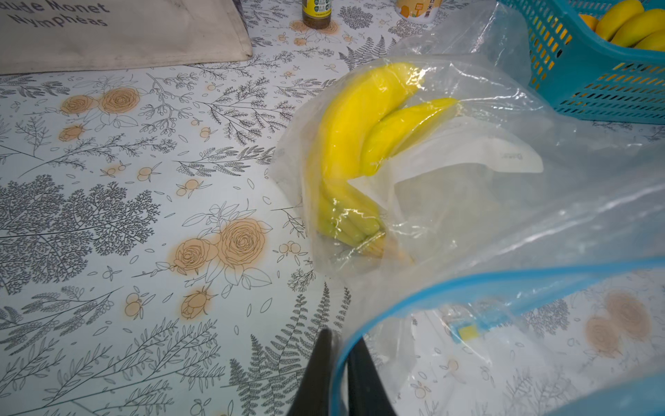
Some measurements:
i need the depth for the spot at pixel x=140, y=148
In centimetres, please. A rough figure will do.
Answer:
24
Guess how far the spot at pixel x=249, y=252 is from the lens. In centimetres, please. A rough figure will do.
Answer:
21
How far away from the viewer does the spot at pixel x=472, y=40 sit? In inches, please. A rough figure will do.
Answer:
11
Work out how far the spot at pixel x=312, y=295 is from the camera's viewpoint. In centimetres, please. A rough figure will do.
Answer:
20
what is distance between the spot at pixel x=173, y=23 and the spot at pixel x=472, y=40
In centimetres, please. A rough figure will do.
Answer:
34
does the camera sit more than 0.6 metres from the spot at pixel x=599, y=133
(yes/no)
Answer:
No
